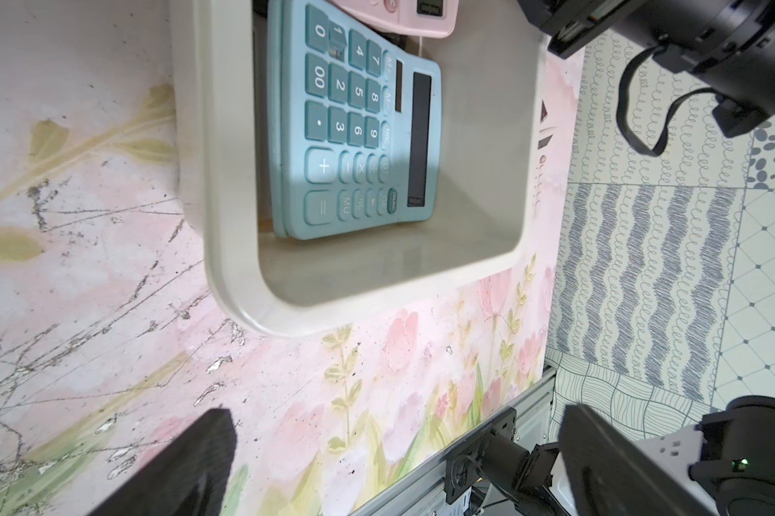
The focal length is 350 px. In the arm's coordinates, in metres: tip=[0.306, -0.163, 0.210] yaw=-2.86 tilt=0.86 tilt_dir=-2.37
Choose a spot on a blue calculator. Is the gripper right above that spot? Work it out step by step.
Blue calculator: pixel (354, 116)
Going straight down, the gripper lands at: (188, 290)
Gap right in the image ~ 0.071 m
Gap up in the image ~ 0.103 m
Image right, in the arm's axes = (cos(yaw), sin(yaw)) = (cos(-2.86), sin(-2.86)) = (-0.961, -0.278)
Image up, in the arm's axes = (-sin(yaw), cos(yaw)) = (0.278, -0.961)
Move = gap right * image right + gap up * image up = 0.071 * (-0.961, -0.278) + 0.103 * (0.278, -0.961) = (-0.040, -0.119) m
New position = tip + move = (0.306, -0.163) + (-0.040, -0.119) = (0.266, -0.282) m
Length of the move = sqrt((-0.040)**2 + (-0.119)**2) = 0.126 m
Lined up (within 0.02 m)? 0.126 >= 0.02, so no
